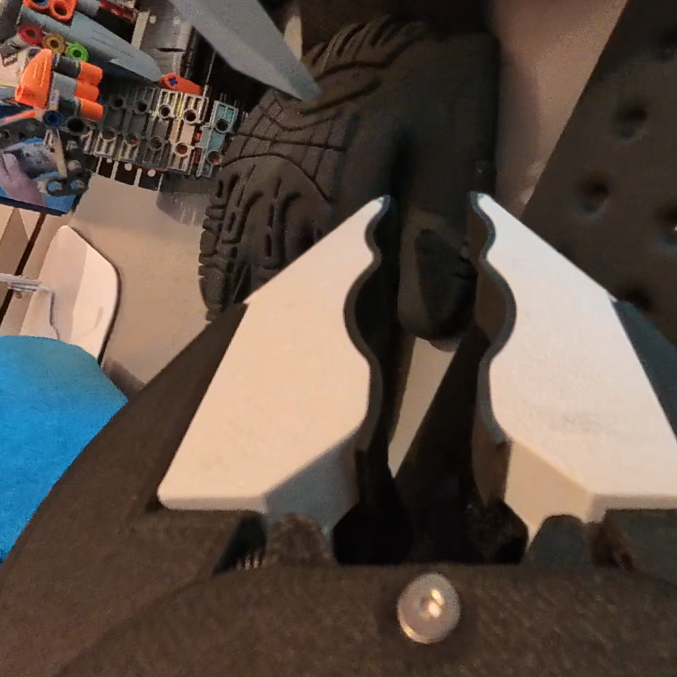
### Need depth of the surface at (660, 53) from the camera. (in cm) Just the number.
10.8

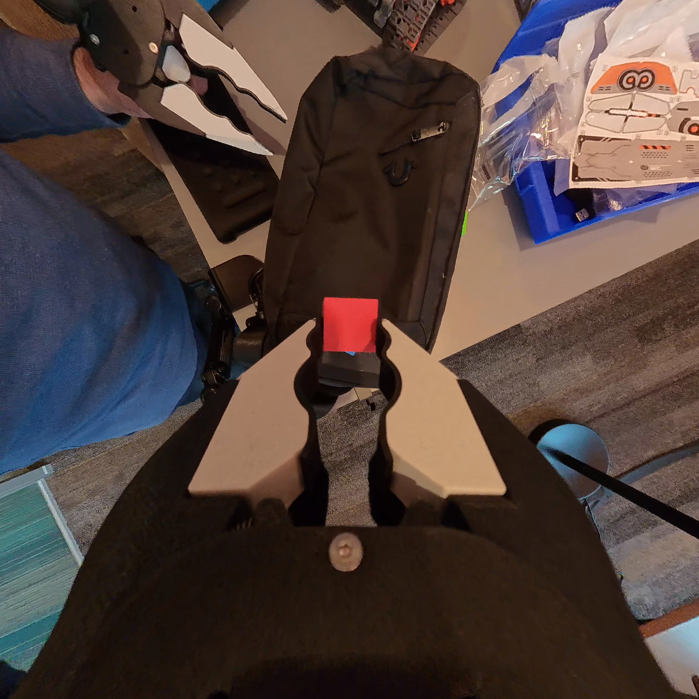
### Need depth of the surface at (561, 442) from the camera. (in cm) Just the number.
139.3

